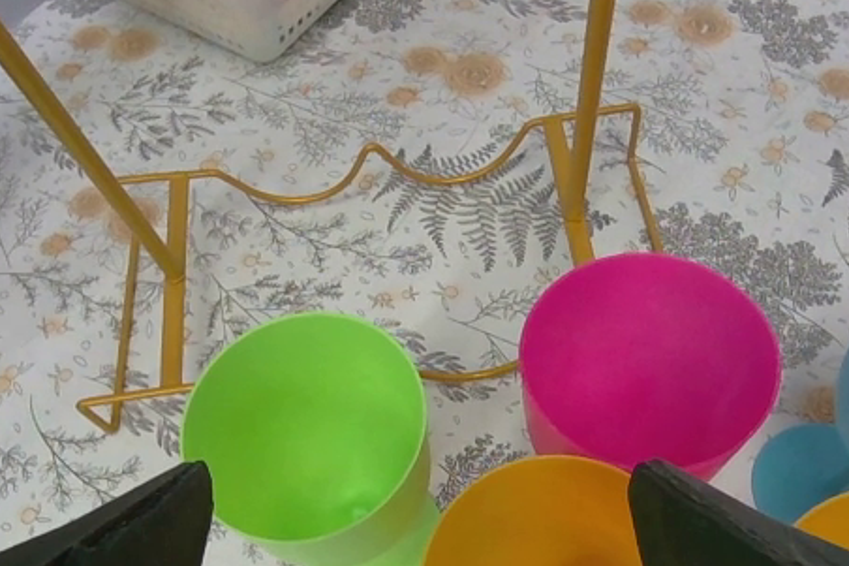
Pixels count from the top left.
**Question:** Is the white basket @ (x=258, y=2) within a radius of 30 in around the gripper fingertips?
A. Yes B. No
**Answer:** A

